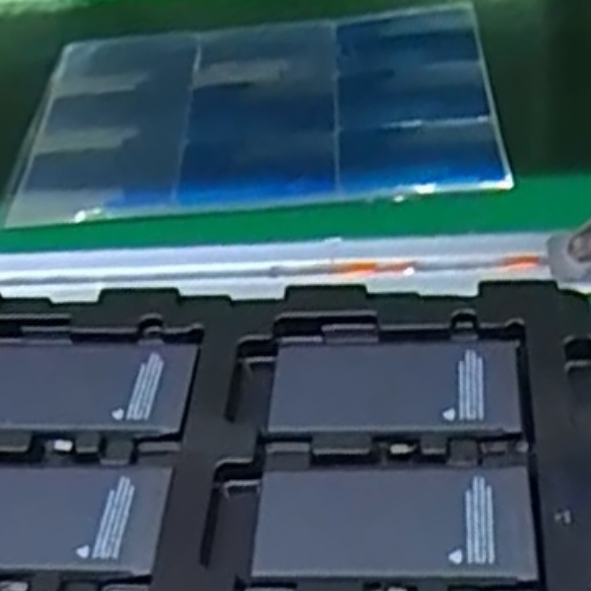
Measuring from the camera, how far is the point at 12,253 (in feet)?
1.636

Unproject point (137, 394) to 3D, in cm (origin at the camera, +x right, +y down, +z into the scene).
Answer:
(-5.8, 3.7, 38.6)

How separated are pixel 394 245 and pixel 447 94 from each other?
0.425 feet

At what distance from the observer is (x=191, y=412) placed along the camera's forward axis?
14.99 inches

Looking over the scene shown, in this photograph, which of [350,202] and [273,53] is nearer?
[350,202]

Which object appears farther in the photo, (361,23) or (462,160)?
(361,23)

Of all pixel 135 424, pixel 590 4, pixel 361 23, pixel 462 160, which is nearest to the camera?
pixel 135 424

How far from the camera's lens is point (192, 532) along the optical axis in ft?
1.124

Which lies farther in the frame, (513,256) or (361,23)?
(361,23)

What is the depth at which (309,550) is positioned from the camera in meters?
0.332

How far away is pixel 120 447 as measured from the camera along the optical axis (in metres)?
0.371

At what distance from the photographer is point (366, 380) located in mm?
380

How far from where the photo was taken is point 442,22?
0.607m

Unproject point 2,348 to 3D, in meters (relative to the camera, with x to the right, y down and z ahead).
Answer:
(-0.116, 0.021, 0.417)

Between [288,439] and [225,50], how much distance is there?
0.324 meters

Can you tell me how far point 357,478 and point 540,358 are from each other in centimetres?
8.6

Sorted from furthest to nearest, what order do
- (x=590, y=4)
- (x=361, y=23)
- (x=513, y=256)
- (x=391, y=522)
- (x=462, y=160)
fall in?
(x=590, y=4) → (x=361, y=23) → (x=462, y=160) → (x=513, y=256) → (x=391, y=522)

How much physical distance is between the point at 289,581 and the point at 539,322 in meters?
0.139

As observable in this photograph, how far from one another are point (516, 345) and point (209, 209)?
186 mm

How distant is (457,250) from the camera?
47.2 cm

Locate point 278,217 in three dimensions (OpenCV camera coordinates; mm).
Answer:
(-8, -37, 504)

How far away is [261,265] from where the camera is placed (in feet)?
1.582

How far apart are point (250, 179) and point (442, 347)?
175 mm
